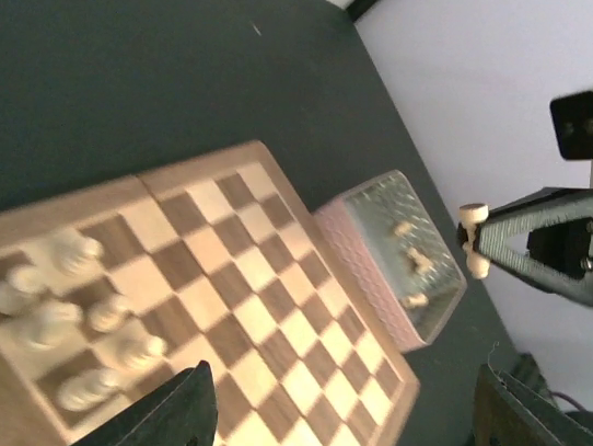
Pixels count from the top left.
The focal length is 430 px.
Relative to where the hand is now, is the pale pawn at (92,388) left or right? left
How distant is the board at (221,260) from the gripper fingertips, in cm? 23.4
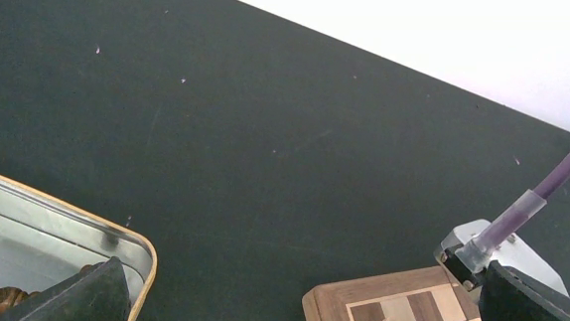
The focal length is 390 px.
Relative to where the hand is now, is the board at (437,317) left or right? right
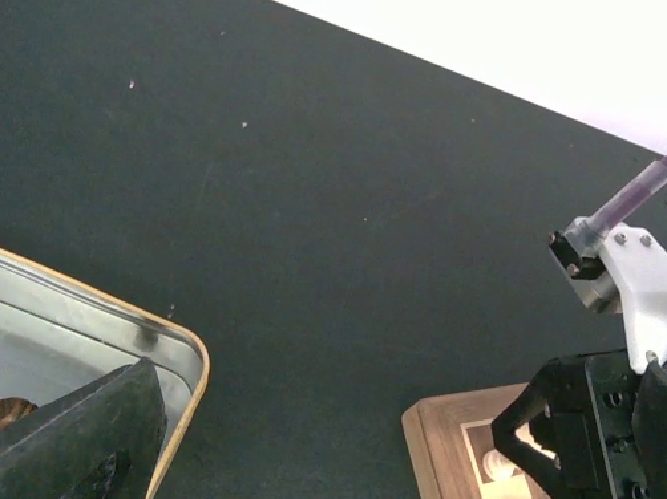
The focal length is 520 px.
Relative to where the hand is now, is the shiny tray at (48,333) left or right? left
